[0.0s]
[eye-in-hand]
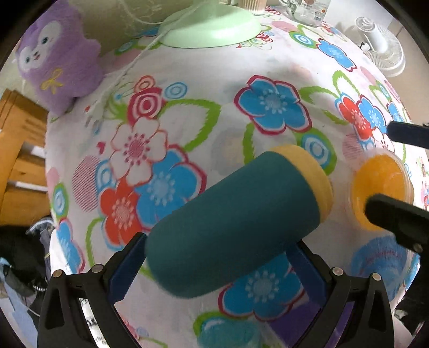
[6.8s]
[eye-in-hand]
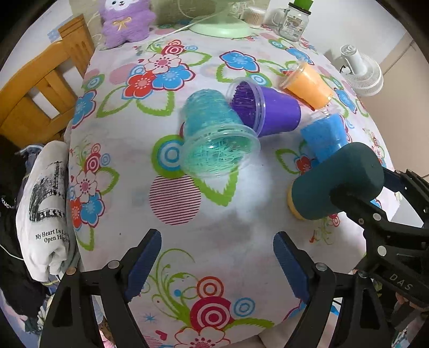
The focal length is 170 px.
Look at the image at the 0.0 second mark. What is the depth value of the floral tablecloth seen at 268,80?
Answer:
About 15.2cm.
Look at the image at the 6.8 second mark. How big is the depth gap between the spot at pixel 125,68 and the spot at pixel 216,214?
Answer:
Roughly 4.2cm.
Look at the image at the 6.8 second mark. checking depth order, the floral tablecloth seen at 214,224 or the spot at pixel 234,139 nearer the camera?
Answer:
The closer one is the spot at pixel 234,139.
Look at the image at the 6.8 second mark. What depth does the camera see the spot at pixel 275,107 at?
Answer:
Roughly 15.2cm from the viewpoint.
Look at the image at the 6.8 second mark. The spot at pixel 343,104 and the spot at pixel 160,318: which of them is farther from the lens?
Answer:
the spot at pixel 343,104
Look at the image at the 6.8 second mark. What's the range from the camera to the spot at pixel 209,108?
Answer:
14.1cm, roughly.
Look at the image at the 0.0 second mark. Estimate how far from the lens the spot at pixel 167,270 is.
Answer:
7.6cm from the camera.
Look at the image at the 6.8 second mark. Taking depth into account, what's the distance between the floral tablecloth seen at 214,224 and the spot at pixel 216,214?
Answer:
It's about 1.1cm.
